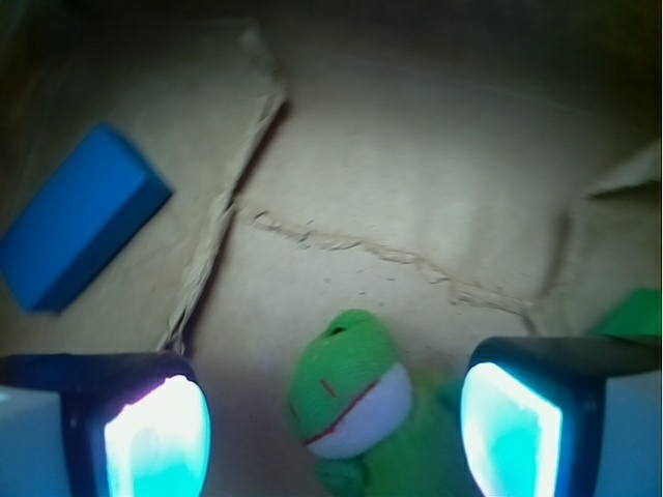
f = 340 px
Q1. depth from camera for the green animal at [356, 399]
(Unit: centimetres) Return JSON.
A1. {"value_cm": 7.9}

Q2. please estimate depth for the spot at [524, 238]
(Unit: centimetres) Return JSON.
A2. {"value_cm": 10.2}

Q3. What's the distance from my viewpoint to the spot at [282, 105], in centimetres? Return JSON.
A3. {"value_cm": 11.6}

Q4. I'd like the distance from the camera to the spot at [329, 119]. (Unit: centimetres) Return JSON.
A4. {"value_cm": 11.4}

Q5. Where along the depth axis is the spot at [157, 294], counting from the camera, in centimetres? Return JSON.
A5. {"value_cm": 11.1}

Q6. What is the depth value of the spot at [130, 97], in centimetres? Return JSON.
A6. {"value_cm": 12.4}

